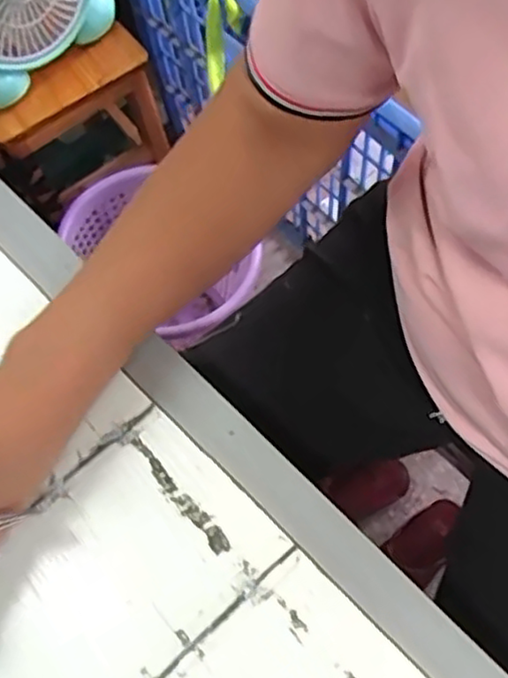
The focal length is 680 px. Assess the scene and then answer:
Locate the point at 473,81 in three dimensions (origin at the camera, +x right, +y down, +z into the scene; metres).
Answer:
(0.083, -0.095, 0.254)

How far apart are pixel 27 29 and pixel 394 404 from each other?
62.7 centimetres

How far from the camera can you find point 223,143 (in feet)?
1.304

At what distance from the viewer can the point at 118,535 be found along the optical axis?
0.369m

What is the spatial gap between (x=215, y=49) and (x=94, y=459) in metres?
0.700

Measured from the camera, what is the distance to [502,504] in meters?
0.518

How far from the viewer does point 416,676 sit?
1.073ft

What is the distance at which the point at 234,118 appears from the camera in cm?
39.7

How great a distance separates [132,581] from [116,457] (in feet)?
0.223

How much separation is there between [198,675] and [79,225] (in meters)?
0.761

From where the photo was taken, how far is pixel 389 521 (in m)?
1.066

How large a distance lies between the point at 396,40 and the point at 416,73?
19 millimetres

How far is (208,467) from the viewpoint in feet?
1.243

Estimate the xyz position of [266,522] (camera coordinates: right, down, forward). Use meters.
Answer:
(0.008, 0.100, 0.363)

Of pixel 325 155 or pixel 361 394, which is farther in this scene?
pixel 361 394

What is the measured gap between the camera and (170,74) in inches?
46.94

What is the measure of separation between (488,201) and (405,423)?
12.11 inches

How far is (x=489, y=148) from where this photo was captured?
0.260 m

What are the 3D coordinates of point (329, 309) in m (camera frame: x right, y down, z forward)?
(0.059, -0.021, 0.511)
